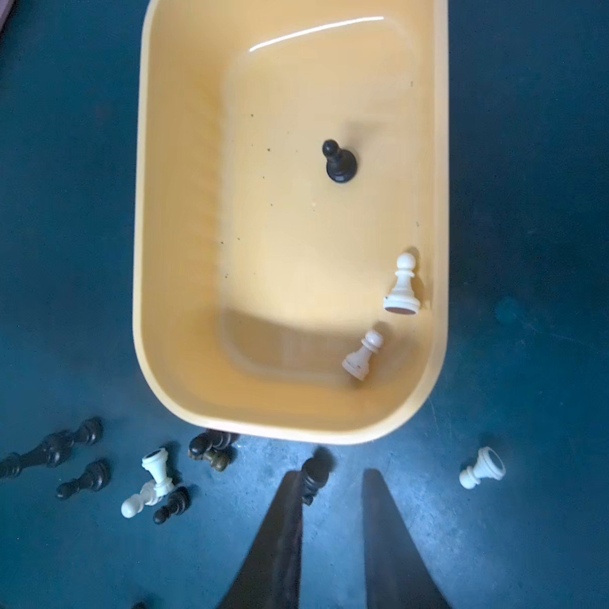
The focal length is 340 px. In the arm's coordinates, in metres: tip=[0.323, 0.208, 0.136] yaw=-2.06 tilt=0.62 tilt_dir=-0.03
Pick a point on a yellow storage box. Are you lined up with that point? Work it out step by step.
Yellow storage box: pixel (138, 264)
Spot straight below the gripper: (361, 435)
Gap right in the image ~ -0.122 m
Gap up in the image ~ 0.077 m
Image right, in the arm's axes = (cos(yaw), sin(yaw)) = (cos(-2.06), sin(-2.06)) = (-0.470, -0.883)
Image up, in the arm's axes = (-sin(yaw), cos(yaw)) = (0.883, -0.470)
Move = gap right * image right + gap up * image up = -0.122 * (-0.470, -0.883) + 0.077 * (0.883, -0.470) = (0.125, 0.072) m
New position = tip + move = (0.323, 0.208) + (0.125, 0.072) = (0.448, 0.280) m
Length of the move = sqrt(0.125**2 + 0.072**2) = 0.144 m
Lined up (within 0.02 m)? 0.144 >= 0.02, so no
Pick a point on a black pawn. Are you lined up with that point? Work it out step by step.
Black pawn: pixel (338, 160)
Spot straight below the gripper: (361, 435)
Gap right in the image ~ -0.022 m
Gap up in the image ~ 0.139 m
Image right, in the arm's axes = (cos(yaw), sin(yaw)) = (cos(-2.06), sin(-2.06)) = (-0.470, -0.883)
Image up, in the arm's axes = (-sin(yaw), cos(yaw)) = (0.883, -0.470)
Move = gap right * image right + gap up * image up = -0.022 * (-0.470, -0.883) + 0.139 * (0.883, -0.470) = (0.133, -0.046) m
New position = tip + move = (0.323, 0.208) + (0.133, -0.046) = (0.456, 0.162) m
Length of the move = sqrt(0.133**2 + (-0.046)**2) = 0.141 m
Lined up (within 0.02 m)? 0.141 >= 0.02, so no
